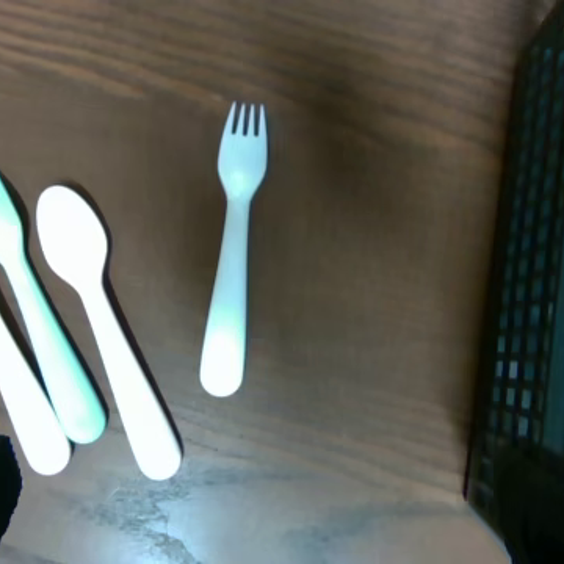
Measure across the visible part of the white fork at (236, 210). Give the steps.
Real size ≈ 16.0 cm
Opposite edges: (216, 395), (248, 106)
Apparent size = sqrt((248 - 216)^2 + (395 - 106)^2) = 291 px
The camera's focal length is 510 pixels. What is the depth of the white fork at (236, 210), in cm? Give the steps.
Depth = focal length * real size / apparent size = 510 * 16.0 / 291 = 28.0 cm
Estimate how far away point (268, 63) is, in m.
0.291
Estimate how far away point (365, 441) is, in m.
0.264
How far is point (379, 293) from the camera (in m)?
0.274
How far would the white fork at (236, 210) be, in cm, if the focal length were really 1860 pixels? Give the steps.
Depth = focal length * real size / apparent size = 1860 * 16.0 / 291 = 102.3 cm
